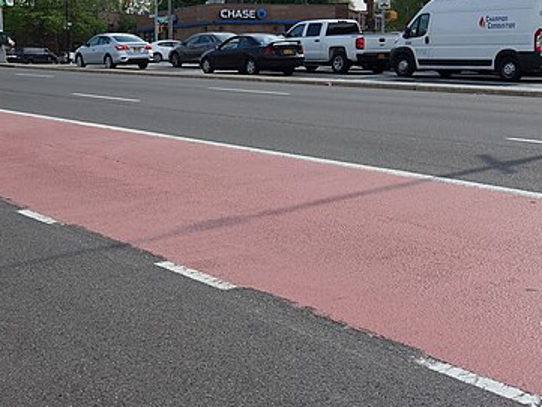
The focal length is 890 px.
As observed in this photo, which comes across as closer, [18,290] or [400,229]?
[18,290]

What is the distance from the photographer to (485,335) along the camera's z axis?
186 inches

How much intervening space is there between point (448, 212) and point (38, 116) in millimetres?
10693

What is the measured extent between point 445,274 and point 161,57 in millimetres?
45569

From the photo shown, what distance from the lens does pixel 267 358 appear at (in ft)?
14.5

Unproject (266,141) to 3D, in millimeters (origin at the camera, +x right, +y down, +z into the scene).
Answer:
(-68, -849, 12325)

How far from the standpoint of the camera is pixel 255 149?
38.0 feet

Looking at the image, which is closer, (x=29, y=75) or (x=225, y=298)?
(x=225, y=298)

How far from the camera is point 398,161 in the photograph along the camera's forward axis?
10467mm

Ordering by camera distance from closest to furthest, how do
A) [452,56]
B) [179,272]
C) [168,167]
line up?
[179,272], [168,167], [452,56]

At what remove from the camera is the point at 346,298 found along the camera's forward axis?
17.6 ft

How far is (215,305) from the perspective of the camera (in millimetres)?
5231

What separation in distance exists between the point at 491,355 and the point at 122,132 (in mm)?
9856

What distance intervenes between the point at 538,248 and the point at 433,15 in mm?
22278

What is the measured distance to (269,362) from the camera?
4.37 m

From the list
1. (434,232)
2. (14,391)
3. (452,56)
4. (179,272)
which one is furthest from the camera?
(452,56)

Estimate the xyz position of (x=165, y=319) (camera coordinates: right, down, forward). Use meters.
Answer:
(-0.59, 0.64, 4.99)

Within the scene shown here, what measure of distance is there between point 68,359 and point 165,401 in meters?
0.73

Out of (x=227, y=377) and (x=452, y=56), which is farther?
(x=452, y=56)

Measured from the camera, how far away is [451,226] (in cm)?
717

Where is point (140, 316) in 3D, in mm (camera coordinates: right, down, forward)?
(-739, 636, 5038)

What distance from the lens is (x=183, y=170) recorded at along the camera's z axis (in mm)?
9978

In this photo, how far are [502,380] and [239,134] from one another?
368 inches
